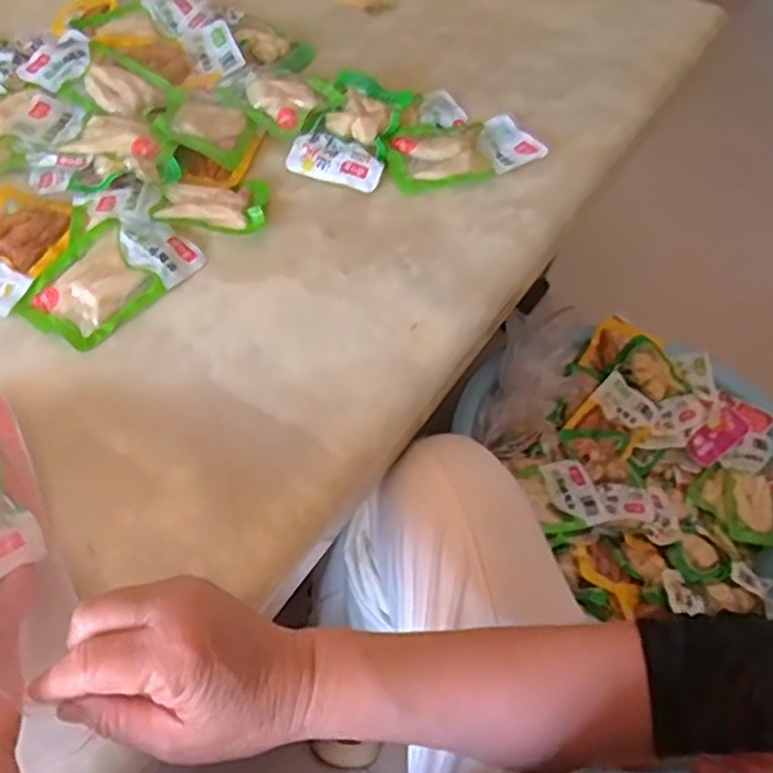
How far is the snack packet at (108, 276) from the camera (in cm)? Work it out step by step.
Endpoints: (35, 327), (171, 227)
Physical size ≈ 12.8 cm
Size in the image = √((171 − 35)² + (327 − 227)²) = 169 px
Focal length ≈ 740 px
Distance from the camera = focal length × physical size / size in the image = 740 × 12.8 / 169 = 56.0 cm
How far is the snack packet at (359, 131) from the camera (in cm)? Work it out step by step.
Endpoints: (372, 77), (327, 183)
Physical size ≈ 10.4 cm
Size in the image = √((372 − 327)² + (183 − 77)²) = 115 px
Distance from the camera = focal length × physical size / size in the image = 740 × 10.4 / 115 = 66.9 cm
